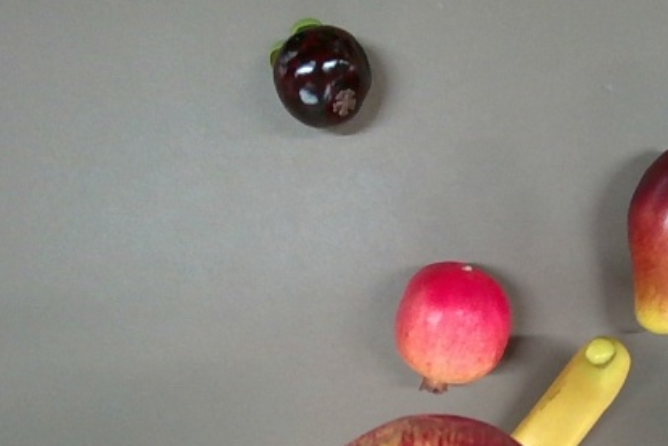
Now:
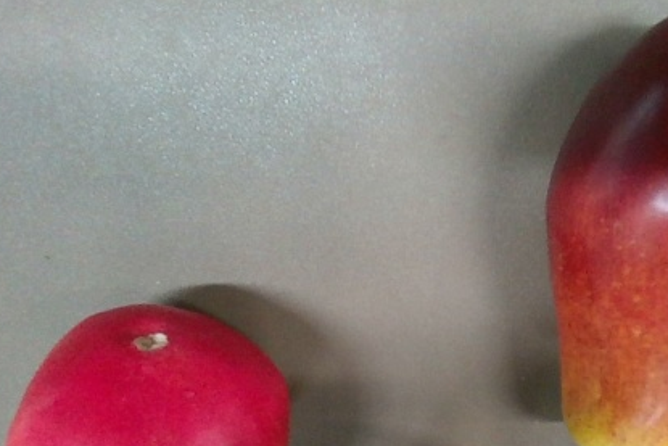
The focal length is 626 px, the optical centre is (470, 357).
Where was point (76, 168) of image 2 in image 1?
[412, 208]
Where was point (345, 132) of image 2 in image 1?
[535, 193]
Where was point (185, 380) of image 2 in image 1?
[483, 282]
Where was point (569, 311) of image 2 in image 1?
[639, 257]
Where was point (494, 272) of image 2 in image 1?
[598, 256]
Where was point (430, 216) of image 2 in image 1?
[570, 230]
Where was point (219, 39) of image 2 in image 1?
[486, 155]
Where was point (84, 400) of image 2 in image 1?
[448, 284]
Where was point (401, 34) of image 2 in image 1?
[562, 154]
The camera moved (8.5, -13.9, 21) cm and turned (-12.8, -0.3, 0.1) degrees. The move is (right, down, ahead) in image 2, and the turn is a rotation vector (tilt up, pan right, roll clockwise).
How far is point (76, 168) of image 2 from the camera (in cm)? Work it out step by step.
In image 1: (412, 208)
Lens distortion: small
With the camera's turn undone = (412, 208) rotated by (12.8, 0.3, -0.1) degrees = (410, 49)
Disparity in x = 410 - 76 = 334 px
Pixels from centre = 410 - 470 = -60 px
Depth = (focal length * move right - pixels from centre * move ahead) / disparity = (626 * 8.5 - (-60) * 21) / 334 = (5321 - (-1260)) / 334 = 6581 / 334 = 19.7 cm
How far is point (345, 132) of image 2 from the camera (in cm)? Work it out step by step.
In image 1: (535, 193)
Lens distortion: small
With the camera's turn undone = (535, 193) rotated by (12.8, 0.3, -0.1) degrees = (544, 31)
Disparity in x = 544 - 345 = 199 px
Pixels from centre = 544 - 470 = 74 px
Depth = (focal length * move right - pixels from centre * move ahead) / disparity = (626 * 8.5 - 74 * 21) / 199 = (5321 - 1554) / 199 = 3767 / 199 = 18.9 cm
